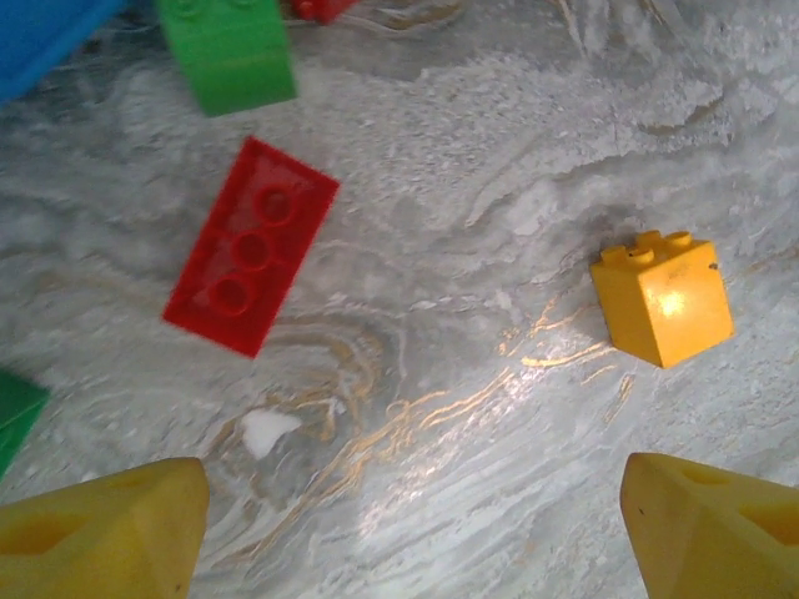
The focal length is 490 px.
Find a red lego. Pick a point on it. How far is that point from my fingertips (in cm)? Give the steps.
Where the fingertips would meet: at (412, 484), depth ≈ 9.3 cm
Red lego: at (270, 209), depth ≈ 15.5 cm
Ahead = object depth - fingertip depth = 15.5 - 9.3 = 6.2 cm
Right of the fingertips ≈ -4.4 cm
Down from the fingertips ≈ -6.4 cm
Straight-line distance = sqrt(ahead^2 + right^2 + down^2) = sqrt(6.2^2 + (-4.4)^2 + (-6.4)^2) = 9.9 cm
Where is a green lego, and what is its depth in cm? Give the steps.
Location: (229, 44)
Edges: (177, 59), (286, 38)
Apparent span = sqrt((286 - 177)^2 + (59 - 38)^2) = 111 px
Physical span ≈ 3.2 cm
Depth = focal length * physical span / apparent span = 490 * 3.2 / 111 = 14.1 cm
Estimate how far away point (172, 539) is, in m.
0.081
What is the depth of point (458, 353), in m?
0.196
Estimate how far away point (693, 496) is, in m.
0.071
